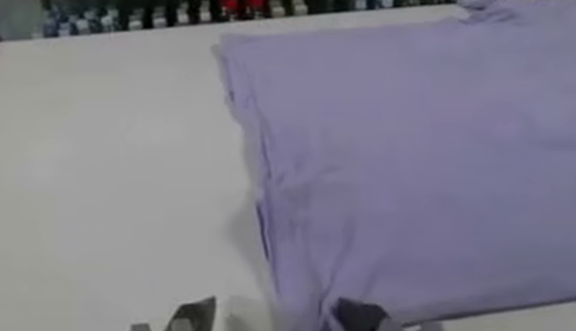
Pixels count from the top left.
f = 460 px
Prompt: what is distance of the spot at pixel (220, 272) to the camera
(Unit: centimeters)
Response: roughly 27.3 cm

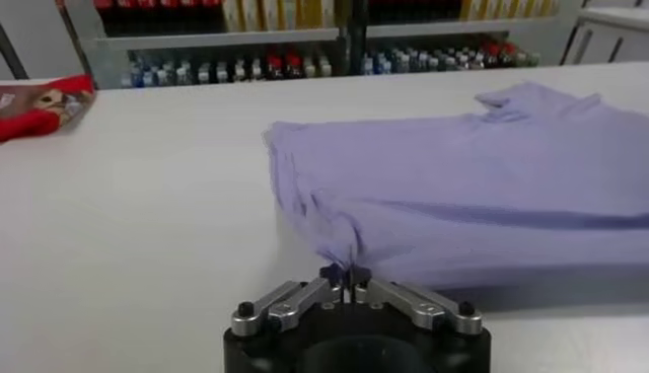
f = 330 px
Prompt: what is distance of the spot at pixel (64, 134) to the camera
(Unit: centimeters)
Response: roughly 44.7 cm

